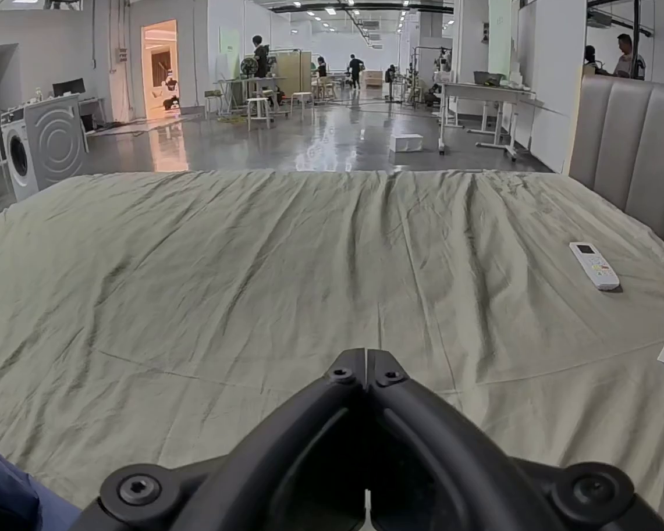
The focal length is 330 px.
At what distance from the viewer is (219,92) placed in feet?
17.890

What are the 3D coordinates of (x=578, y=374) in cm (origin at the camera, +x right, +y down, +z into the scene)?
(27.2, 13.8, 29.6)

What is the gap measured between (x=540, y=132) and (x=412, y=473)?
3.457 meters

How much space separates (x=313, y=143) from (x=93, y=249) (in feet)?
11.123

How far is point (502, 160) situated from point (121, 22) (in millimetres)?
8125

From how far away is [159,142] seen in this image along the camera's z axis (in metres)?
4.308

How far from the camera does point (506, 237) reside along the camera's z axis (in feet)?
1.866

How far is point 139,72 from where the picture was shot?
583.4 centimetres

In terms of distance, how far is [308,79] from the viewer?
616.8 centimetres

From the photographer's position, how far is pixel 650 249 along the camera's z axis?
0.468 metres

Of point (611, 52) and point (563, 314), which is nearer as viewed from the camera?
point (563, 314)

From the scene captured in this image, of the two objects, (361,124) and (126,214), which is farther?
(361,124)

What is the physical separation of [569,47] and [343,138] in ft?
8.913

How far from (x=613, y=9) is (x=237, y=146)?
978.1cm

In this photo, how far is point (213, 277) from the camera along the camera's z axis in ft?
1.649

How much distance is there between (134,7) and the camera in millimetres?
5100

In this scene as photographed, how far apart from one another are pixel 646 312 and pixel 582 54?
244.0 centimetres

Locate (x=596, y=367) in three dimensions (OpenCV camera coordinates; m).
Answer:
(0.304, 0.136, 0.297)

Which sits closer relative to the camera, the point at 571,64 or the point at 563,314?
the point at 563,314

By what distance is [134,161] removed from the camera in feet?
11.413

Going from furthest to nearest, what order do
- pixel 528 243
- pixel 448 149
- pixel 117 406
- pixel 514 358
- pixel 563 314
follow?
pixel 448 149 → pixel 528 243 → pixel 563 314 → pixel 514 358 → pixel 117 406

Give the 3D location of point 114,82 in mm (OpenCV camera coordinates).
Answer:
(-4962, -3736, 5554)

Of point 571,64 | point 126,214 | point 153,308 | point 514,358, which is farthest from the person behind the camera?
point 571,64
